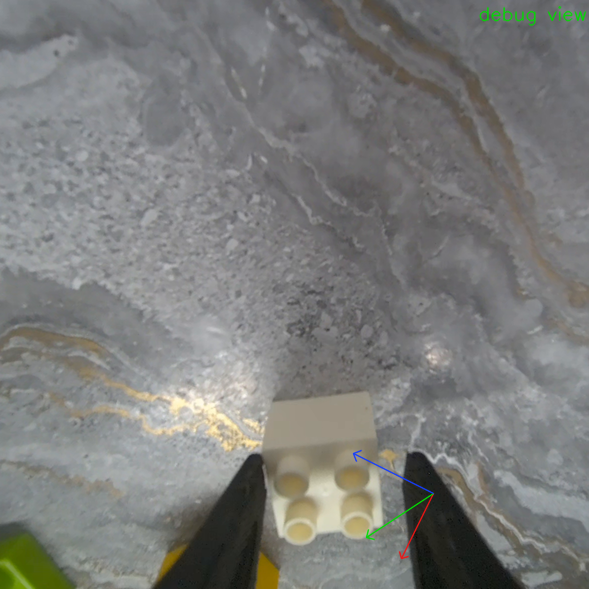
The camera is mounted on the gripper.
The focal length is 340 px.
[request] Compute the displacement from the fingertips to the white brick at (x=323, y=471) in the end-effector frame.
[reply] Left: 0.2 in, up: 0.1 in, back: 0.1 in
